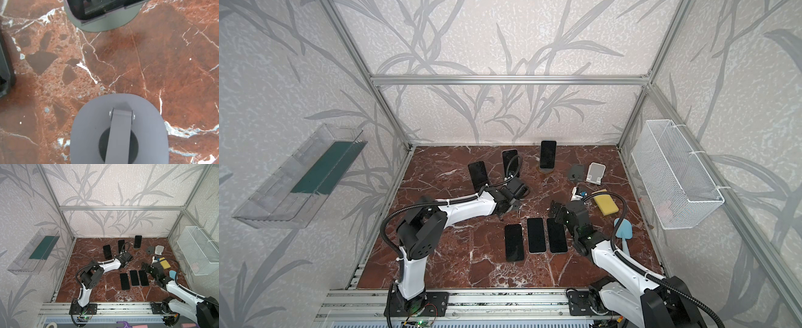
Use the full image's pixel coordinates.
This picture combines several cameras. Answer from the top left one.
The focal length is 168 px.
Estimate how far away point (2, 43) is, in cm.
17.1
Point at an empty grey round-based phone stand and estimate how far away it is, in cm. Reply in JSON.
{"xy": [119, 145], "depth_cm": 12.2}
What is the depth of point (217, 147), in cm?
13.6
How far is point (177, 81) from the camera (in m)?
0.15
